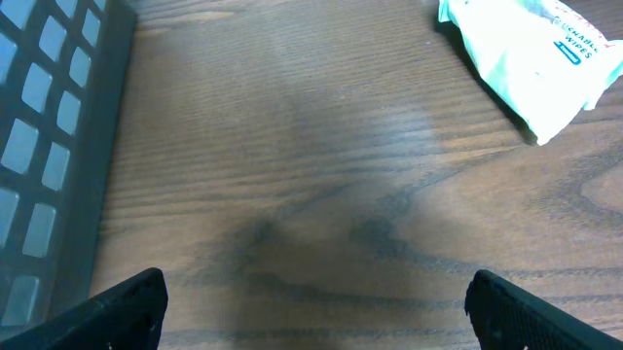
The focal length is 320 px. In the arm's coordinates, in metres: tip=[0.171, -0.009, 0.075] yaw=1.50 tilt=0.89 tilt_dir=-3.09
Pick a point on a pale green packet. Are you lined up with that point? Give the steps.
Pale green packet: at (548, 62)
Going straight down, the gripper lands at: (333, 300)
Error right in the picture ≈ 0.130 m
Error up in the picture ≈ 0.129 m
Picture right, in the arm's axes = (cos(yaw), sin(yaw)) = (cos(1.50), sin(1.50)) = (0.071, 0.997)
Picture up, in the arm's axes = (-sin(yaw), cos(yaw)) = (-0.997, 0.071)
Move = error right × picture right + error up × picture up = 0.130 × (0.071, 0.997) + 0.129 × (-0.997, 0.071) = (-0.119, 0.139) m
New position = tip + move = (0.171, -0.009) + (-0.119, 0.139) = (0.052, 0.130) m
Distance to move = √((-0.119)² + 0.139²) = 0.183 m
Lined up (within 0.02 m)? 0.183 ≥ 0.02, so no
